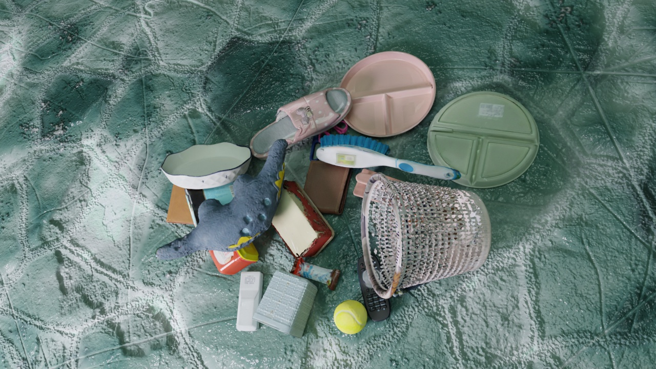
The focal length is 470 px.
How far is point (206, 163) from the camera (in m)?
1.065
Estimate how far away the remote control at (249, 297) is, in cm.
101.4
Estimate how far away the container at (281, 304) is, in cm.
95.8
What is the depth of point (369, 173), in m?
0.960
